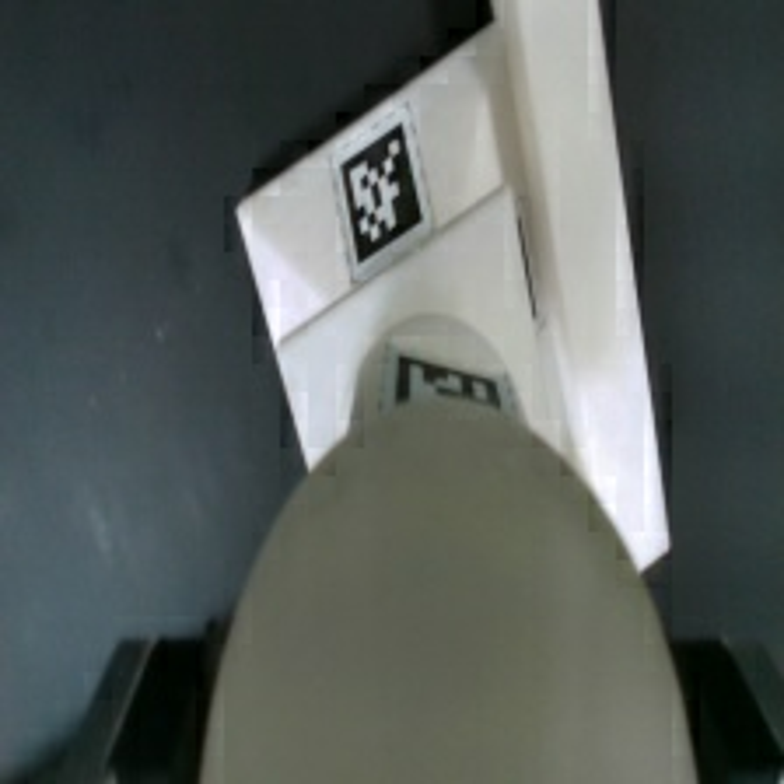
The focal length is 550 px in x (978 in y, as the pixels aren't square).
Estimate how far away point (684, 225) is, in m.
0.188
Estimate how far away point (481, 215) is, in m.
0.118
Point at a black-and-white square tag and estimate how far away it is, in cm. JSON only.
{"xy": [386, 211], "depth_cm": 15.9}
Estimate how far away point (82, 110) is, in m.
0.169
